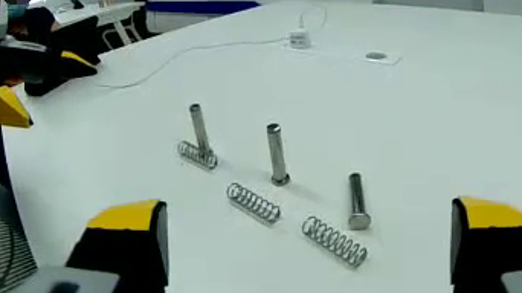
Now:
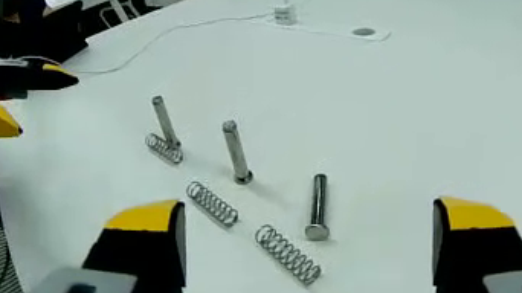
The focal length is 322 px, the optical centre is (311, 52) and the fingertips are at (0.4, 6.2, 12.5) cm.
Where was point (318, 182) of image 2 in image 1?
[353, 180]
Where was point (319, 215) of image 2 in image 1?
[359, 208]
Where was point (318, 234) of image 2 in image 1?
[362, 222]
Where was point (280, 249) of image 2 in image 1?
[326, 237]
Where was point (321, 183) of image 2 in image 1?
[356, 182]
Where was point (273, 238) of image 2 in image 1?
[319, 228]
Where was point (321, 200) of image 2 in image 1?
[359, 195]
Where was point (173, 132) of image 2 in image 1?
[207, 140]
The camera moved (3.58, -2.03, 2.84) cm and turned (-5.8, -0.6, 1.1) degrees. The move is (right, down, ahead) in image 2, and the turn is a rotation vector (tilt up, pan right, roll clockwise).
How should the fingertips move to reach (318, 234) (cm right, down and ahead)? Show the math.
Match in image 1: (362, 222)
Lens distortion: large, but it has little effect on this depth
With the camera's turn undone = (362, 222) rotated by (5.8, 0.6, -1.1) degrees = (366, 182)
Shift in y = 182 - 234 = -52 px
Pixels from centre = 182 - 52 = 130 px
Depth = (focal length * move down - pixels from centre * move ahead) / shift = (322 * (-2.03) - 130 * 2.84) / (-52) = (-653.66 - 369.2) / (-52) = -1022.86 / (-52) = 19.7 cm
Right of the camera ≈ 0.5 cm
Down from the camera ≈ 12.6 cm
Offset = (right, down, depth) - fingertips = (0.5, 12.6, 19.7) - (0.4, 6.2, 12.5) = (0.1, 6.4, 7.2) cm
Would closing now pinch that exact spot? no
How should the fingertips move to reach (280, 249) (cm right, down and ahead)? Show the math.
Match in image 1: (326, 237)
Lens distortion: too large to triangulate
Depth by eye ≈ 18.9 cm
Right of the camera ≈ -2.1 cm
Down from the camera ≈ 13.4 cm
Offset = (right, down, depth) - fingertips = (-2.1, 13.4, 18.9) - (0.4, 6.2, 12.5) = (-2.5, 7.2, 6.4) cm
Would closing now pinch that exact spot? no
